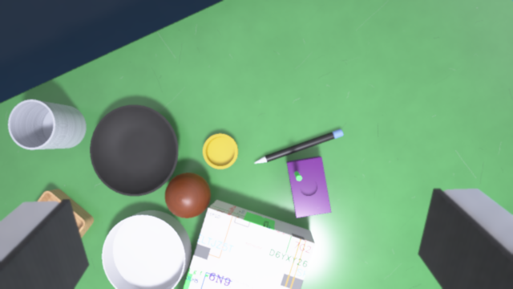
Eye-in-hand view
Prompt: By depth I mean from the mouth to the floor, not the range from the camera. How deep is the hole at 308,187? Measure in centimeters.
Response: 0.4

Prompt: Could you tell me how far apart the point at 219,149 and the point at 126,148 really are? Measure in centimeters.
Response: 14.0

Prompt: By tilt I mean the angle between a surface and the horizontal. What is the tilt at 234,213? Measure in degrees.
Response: 89

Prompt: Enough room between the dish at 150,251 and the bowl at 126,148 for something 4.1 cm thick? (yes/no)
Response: no

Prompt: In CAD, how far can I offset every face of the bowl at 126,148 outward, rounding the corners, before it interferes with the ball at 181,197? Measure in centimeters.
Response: 0.4

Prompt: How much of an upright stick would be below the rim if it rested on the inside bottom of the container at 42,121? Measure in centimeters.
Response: 5.6

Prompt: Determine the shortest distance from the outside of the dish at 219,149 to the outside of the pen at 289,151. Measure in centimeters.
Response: 2.6

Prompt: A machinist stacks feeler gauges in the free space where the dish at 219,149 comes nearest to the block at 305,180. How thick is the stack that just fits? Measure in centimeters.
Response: 7.0

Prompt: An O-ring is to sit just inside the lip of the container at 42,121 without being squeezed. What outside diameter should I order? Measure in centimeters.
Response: 6.1

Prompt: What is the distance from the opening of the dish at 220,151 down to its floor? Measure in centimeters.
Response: 1.0

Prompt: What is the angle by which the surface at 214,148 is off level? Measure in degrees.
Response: 0

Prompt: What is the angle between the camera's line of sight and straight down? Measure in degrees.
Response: 4

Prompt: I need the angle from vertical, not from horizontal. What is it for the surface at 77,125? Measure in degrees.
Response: 1

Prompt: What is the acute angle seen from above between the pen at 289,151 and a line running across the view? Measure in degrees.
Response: 20

